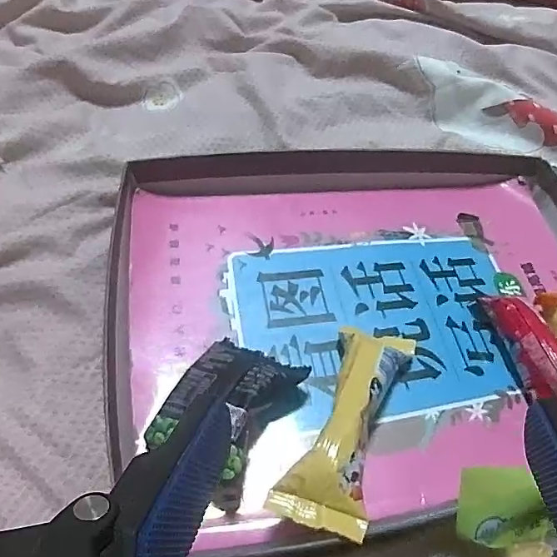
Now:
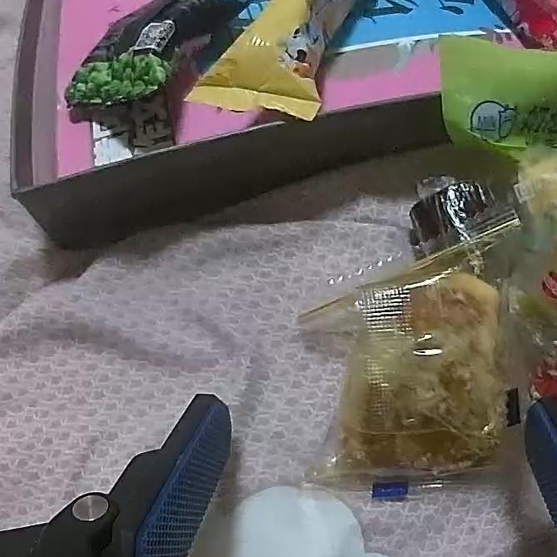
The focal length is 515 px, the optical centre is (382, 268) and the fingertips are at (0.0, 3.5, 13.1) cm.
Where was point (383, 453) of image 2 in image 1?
out of view
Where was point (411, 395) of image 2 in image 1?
out of view
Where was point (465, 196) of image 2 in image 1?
out of view
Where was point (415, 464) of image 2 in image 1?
out of view
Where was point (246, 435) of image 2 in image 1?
out of view
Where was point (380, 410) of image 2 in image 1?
out of view
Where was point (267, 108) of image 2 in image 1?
[328, 529]
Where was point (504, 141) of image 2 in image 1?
[497, 542]
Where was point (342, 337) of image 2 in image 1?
out of view
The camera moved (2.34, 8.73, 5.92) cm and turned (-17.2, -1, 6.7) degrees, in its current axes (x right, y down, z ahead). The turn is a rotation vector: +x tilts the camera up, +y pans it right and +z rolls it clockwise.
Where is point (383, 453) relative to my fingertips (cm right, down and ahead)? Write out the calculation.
Match in image 1: out of view, so can't triangulate
Depth ≈ 12.2 cm
Right of the camera ≈ 0.0 cm
Down from the camera ≈ 4.6 cm
Offset = (right, down, depth) − fingertips = (0.0, 4.6, 12.2) − (0.0, 3.5, 13.1) = (0.0, 1.1, -0.9) cm
Between the fingers? yes
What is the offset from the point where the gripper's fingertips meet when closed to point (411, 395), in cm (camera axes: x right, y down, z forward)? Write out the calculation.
Match in image 1: out of view, so can't triangulate
Depth ≈ 12.0 cm
Right of the camera = (x − centre x) × depth ÷ focal length = (411 − 382) × 12.0 ÷ 515 = 0.7 cm
Down from the camera = (y − centre y) × depth ÷ focal length = (395 − 268) × 12.0 ÷ 515 = 3.0 cm
Offset = (right, down, depth) − fingertips = (0.7, 3.0, 12.0) − (0.0, 3.5, 13.1) = (0.7, -0.5, -1.1) cm
Between the fingers? yes
